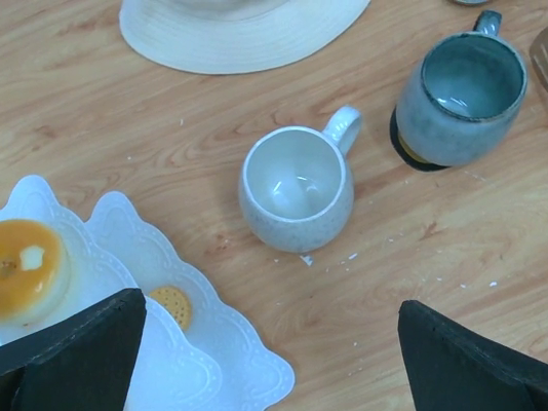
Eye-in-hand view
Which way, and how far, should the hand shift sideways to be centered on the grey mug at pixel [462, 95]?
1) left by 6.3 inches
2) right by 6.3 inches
2) right by 6.3 inches
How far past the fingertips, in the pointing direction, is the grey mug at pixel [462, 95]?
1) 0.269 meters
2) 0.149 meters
1) 0.269 meters
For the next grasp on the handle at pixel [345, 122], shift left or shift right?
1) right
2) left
1) right
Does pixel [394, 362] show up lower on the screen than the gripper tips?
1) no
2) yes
2) yes
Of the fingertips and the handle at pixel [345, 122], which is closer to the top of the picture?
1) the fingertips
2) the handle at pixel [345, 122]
2) the handle at pixel [345, 122]
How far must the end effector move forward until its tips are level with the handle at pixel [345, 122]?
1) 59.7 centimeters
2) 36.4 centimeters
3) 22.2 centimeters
3) 22.2 centimeters
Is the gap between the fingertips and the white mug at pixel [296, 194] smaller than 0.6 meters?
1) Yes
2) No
1) Yes
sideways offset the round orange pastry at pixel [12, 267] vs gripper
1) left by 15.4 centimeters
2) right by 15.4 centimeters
1) left by 15.4 centimeters
